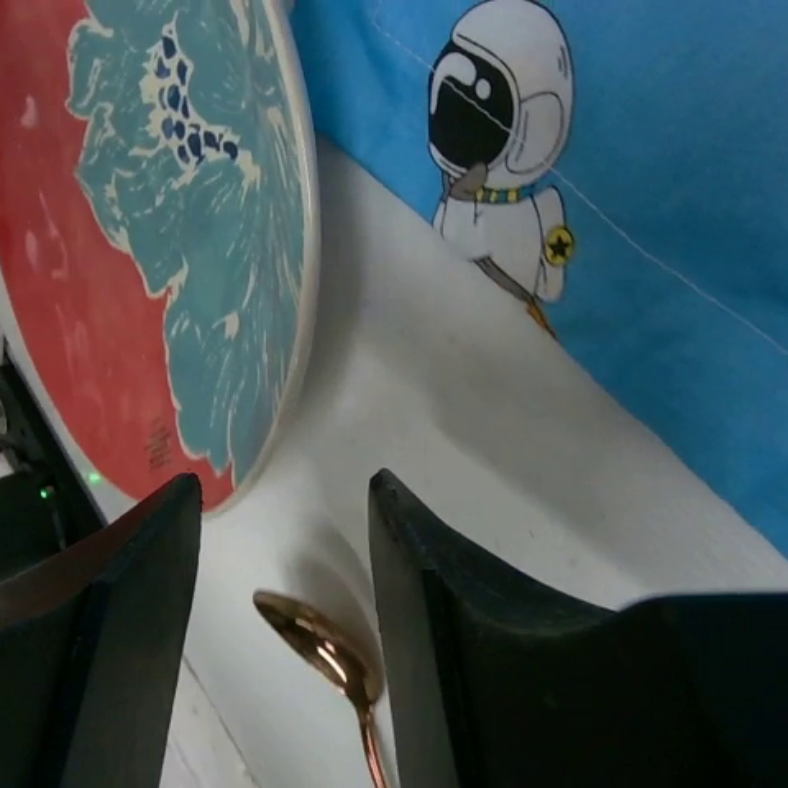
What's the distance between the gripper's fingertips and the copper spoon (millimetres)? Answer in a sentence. The copper spoon is located 77 mm from the end effector's fingertips.
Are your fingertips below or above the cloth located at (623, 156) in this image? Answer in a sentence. In the image, the fingertips are below the cloth located at (623, 156).
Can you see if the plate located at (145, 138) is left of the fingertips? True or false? true
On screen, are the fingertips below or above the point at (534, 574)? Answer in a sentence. In the frame, the fingertips are above the point at (534, 574).
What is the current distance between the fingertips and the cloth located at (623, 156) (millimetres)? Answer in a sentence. The separation between the fingertips and the cloth measures 93 mm.
